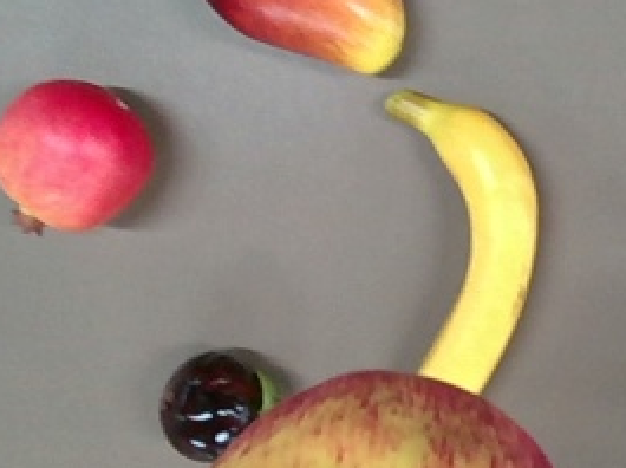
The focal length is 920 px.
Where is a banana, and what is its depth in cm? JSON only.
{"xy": [478, 150], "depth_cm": 47.9}
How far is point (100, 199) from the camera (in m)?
0.472
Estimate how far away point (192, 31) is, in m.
0.507
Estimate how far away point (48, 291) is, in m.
0.544
